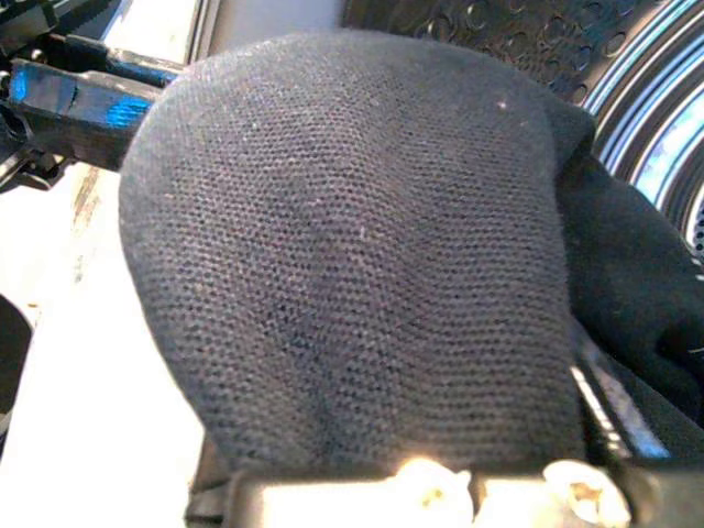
Between the garment at pixel <352, 252> and the spot at <402, 79>, the distance is 3 cm.
The range offset of the spot at <689, 145> beyond the garment at pixel <352, 252> is 45 cm.
In terms of distance to the camera, between the spot at <668, 20> and the spot at <376, 129> the larger belongs to the spot at <668, 20>.
